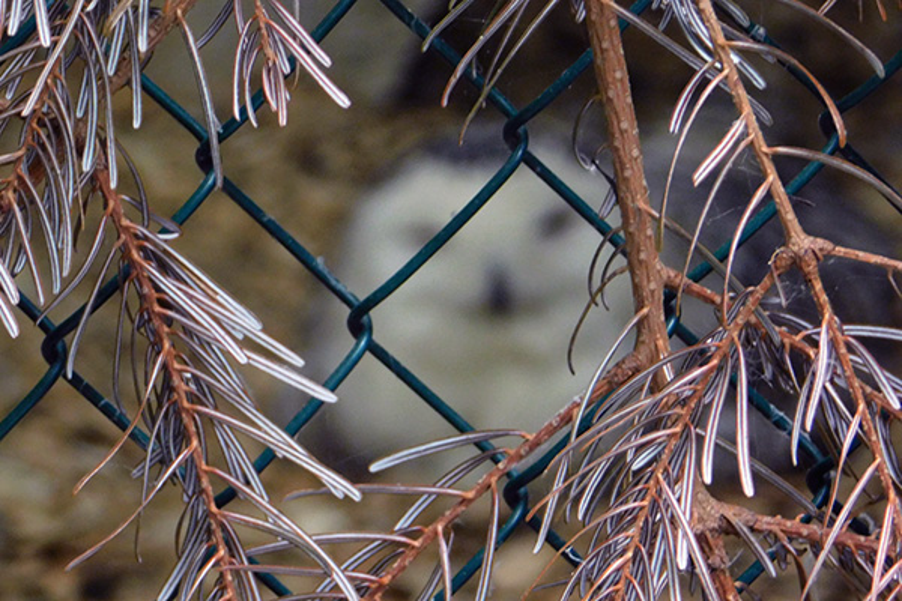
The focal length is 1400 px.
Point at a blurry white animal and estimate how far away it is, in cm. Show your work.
Position in the image: (468, 301)
Edge pixels: (354, 466), (570, 157)
Span in the image = sqrt((570 - 354)**2 + (466 - 157)**2) = 377 px
Real span ~ 21.0 cm
Depth = focal length * real span / span in the image = 1400 * 21.0 / 377 = 78.0 cm
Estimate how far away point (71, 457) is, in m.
0.731
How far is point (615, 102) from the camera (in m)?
0.501
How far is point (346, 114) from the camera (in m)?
0.750
